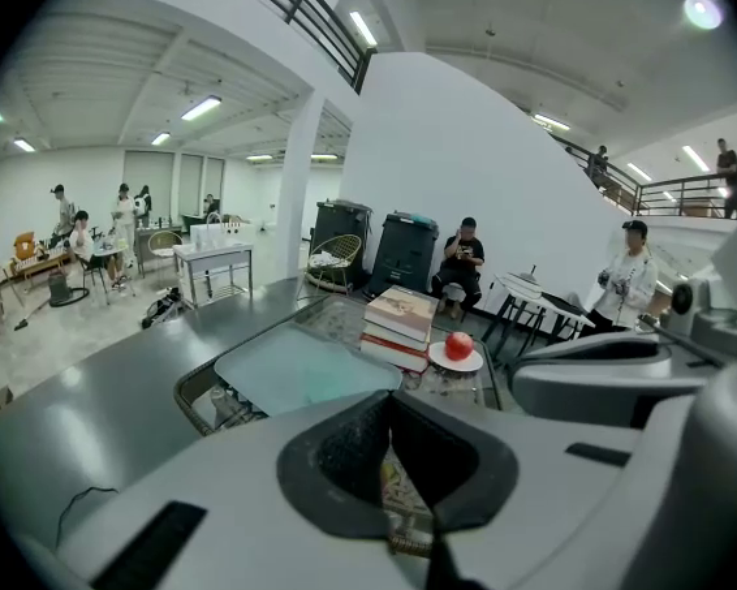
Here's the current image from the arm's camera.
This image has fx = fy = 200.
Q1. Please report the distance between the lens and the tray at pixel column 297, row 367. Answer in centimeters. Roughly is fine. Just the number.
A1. 40

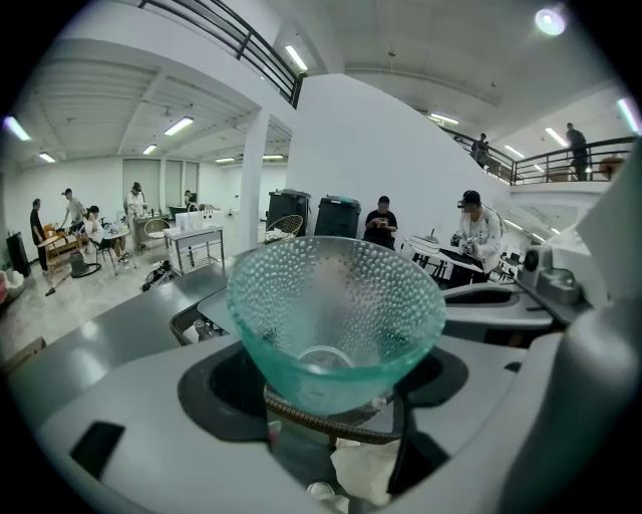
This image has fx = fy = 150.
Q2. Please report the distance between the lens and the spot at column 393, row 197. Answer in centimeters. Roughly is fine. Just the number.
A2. 236

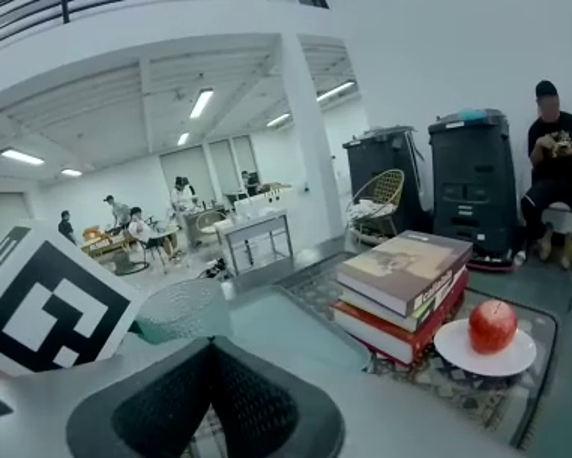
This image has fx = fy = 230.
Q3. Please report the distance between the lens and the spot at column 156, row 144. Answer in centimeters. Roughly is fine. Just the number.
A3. 409

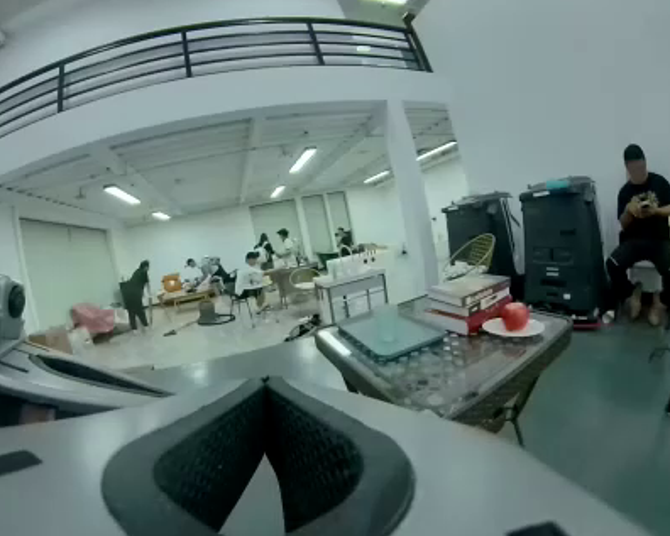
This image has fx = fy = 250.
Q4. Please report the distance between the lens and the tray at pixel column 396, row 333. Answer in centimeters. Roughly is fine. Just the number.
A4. 82

